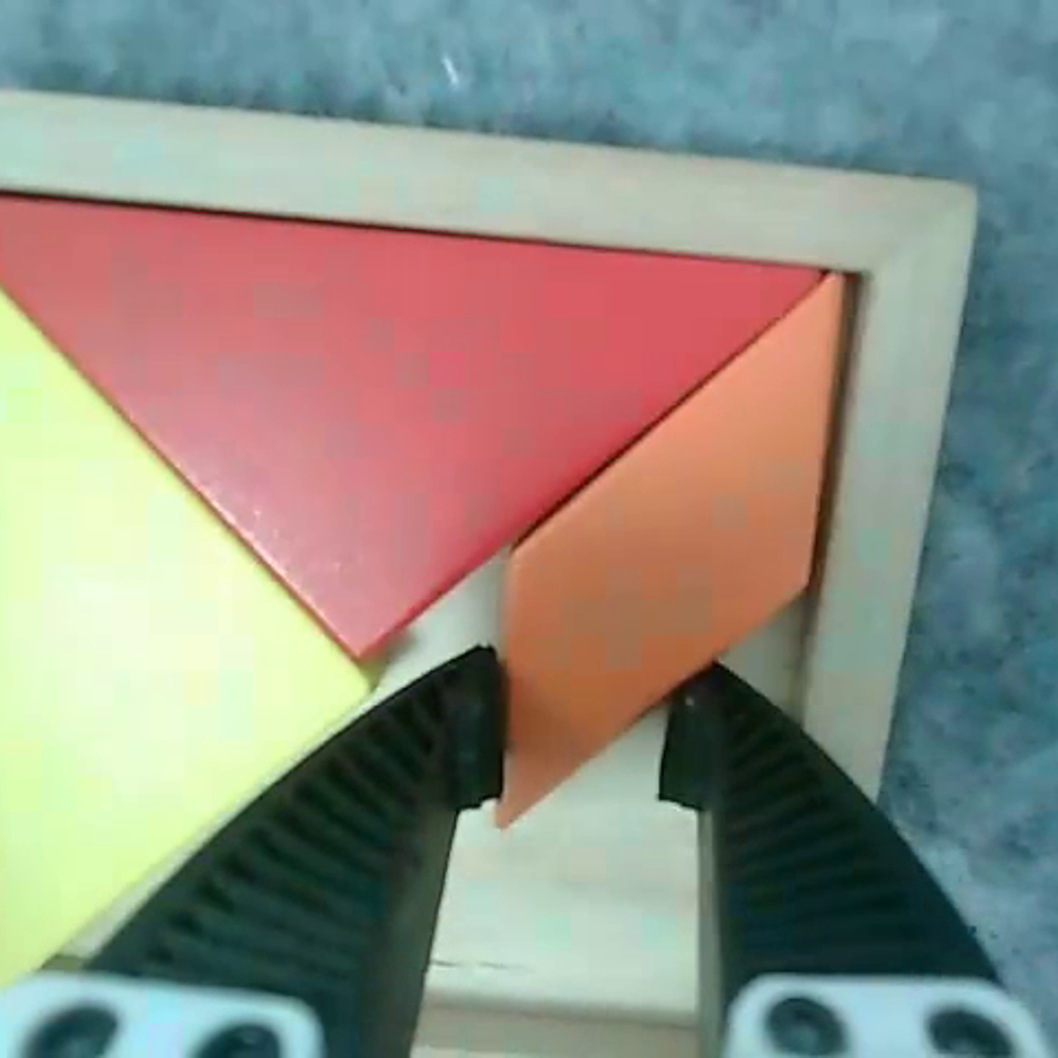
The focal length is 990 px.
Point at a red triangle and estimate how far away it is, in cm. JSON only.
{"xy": [382, 397], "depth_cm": 11.3}
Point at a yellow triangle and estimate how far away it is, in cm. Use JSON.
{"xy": [146, 677], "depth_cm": 12.2}
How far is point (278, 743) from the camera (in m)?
0.124
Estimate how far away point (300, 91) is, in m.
0.112
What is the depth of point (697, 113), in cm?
11.1
